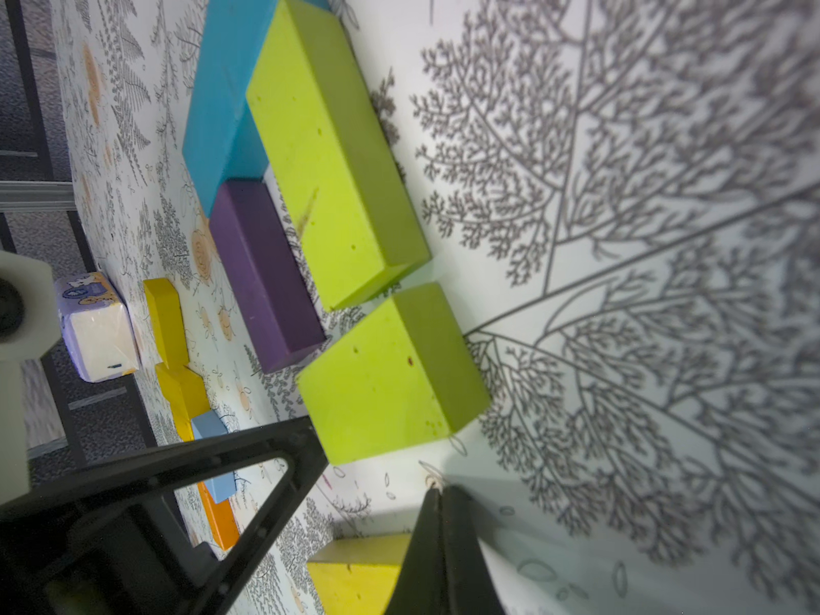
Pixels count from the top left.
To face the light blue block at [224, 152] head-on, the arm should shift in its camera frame up.
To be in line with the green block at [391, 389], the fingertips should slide 1.1 centimeters left.
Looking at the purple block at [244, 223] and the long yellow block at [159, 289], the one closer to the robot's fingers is the purple block.
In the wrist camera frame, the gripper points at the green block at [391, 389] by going up.
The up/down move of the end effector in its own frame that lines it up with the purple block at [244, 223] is 6.0 centimeters up.
